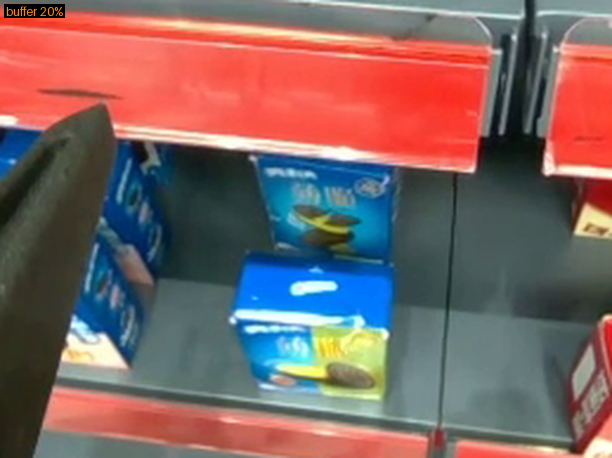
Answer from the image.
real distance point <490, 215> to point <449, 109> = 0.409 metres
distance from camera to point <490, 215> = 0.626 metres
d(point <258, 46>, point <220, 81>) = 0.018 metres
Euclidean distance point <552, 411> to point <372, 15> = 0.411 metres
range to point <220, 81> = 0.242 metres
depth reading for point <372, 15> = 0.224 metres
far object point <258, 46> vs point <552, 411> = point <552, 411>
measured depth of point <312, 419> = 0.569 metres
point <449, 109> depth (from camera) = 0.231 metres
